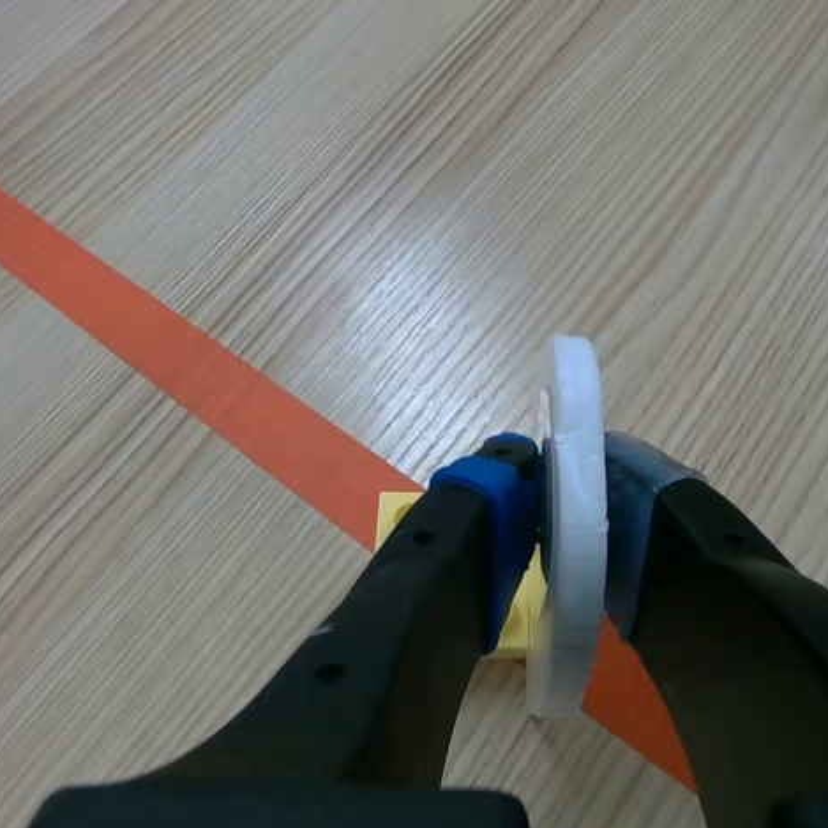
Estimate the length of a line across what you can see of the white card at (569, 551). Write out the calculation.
Actual size ≈ 5.9 cm
Endpoints: (562, 716), (580, 337)
Apparent size = √((580 − 562)² + (716 − 337)²) = 379 px
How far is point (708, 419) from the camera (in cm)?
17.1
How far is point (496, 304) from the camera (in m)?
0.19
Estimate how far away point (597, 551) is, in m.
0.09
